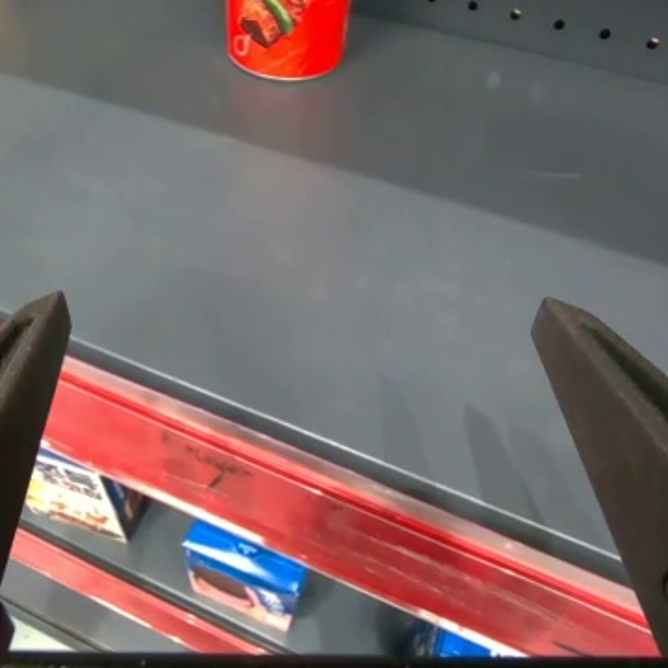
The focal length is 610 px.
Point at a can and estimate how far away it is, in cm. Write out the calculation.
Location: (288, 34)
Edge pixels: (229, 40), (344, 40)
Size in pixels = 344 − 229 = 115 px
Physical size ≈ 6.6 cm
Distance from the camera = focal length × physical size ÷ size in pixels = 610 × 6.6 ÷ 115 = 35.0 cm
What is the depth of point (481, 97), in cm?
33.0
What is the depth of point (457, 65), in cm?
34.6
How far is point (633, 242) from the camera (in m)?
0.273
